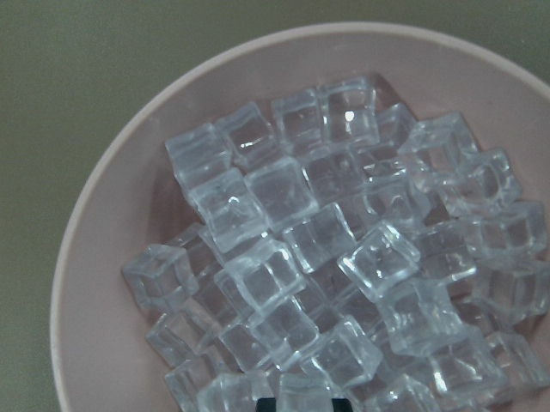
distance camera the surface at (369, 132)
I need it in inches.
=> ~6.4 in
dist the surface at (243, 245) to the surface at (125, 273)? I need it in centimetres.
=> ~5.1 cm
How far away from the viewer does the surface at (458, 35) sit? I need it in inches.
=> ~8.9 in
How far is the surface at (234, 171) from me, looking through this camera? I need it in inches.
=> ~6.4 in
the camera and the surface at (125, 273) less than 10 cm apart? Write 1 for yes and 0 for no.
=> 0
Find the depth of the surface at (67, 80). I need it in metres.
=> ~0.249 m
